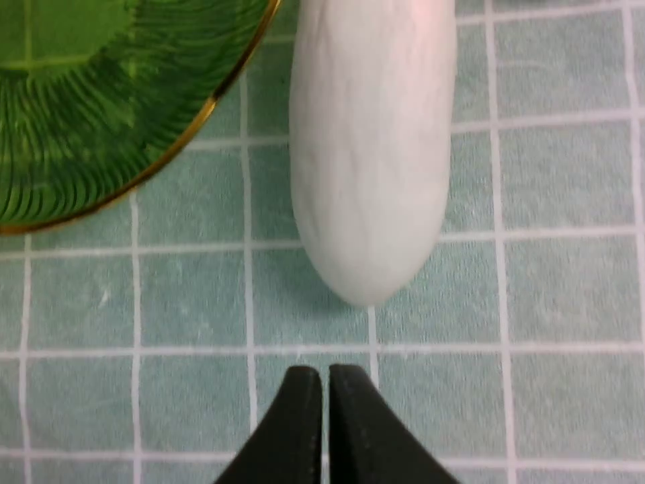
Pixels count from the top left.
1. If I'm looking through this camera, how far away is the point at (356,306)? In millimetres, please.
Maybe 233 mm.
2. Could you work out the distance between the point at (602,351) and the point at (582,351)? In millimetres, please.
7 mm or so.
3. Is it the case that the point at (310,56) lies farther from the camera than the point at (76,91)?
no
